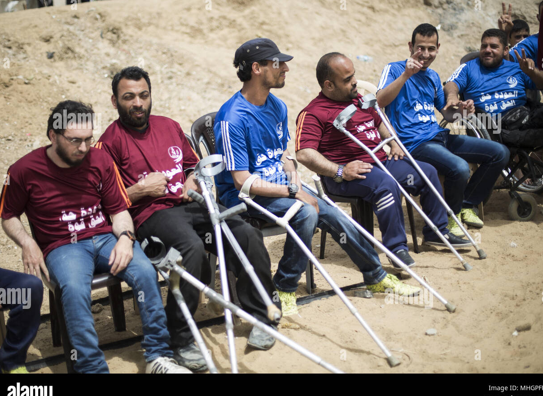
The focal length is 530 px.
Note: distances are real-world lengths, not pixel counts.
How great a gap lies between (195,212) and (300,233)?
2.51 ft

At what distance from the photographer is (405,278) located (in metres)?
4.39

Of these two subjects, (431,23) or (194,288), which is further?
(431,23)

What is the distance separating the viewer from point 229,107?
12.8ft

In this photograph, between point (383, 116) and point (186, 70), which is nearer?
point (383, 116)

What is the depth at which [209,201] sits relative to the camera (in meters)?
3.36

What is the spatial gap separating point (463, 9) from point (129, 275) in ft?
35.4

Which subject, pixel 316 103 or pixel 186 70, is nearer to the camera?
pixel 316 103

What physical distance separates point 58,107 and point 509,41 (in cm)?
582

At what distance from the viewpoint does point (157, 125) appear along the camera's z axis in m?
3.98

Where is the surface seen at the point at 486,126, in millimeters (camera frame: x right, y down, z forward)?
(2266, -755, 5609)

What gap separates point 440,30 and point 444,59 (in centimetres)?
106

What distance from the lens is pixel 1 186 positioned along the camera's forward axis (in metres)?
6.71

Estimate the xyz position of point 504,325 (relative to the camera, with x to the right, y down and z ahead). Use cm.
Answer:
(154, 84, 350)

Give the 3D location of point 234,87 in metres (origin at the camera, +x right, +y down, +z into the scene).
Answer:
(-0.65, -1.91, 9.22)

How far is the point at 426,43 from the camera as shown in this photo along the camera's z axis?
5226mm

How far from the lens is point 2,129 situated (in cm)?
765

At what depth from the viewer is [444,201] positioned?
4.65m

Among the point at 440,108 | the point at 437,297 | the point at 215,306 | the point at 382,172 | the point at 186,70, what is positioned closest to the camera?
the point at 215,306

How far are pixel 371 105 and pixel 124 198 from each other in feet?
7.27

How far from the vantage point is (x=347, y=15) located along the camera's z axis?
11.3 m

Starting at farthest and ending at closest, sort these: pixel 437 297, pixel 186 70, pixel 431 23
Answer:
pixel 431 23 > pixel 186 70 > pixel 437 297

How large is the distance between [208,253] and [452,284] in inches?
75.9
